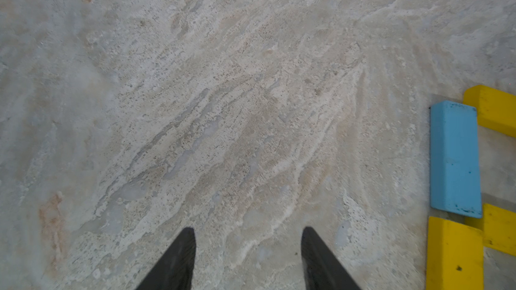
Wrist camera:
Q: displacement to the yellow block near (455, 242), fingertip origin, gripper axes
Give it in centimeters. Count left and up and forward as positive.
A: -15.5, -6.0, 3.7
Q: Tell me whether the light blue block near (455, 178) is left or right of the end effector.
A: right
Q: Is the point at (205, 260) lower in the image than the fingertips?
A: yes
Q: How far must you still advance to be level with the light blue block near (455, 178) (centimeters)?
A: 6.6
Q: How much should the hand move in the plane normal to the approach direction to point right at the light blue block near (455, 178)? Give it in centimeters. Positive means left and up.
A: -16.6, -2.8
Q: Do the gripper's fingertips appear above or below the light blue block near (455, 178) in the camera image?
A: below
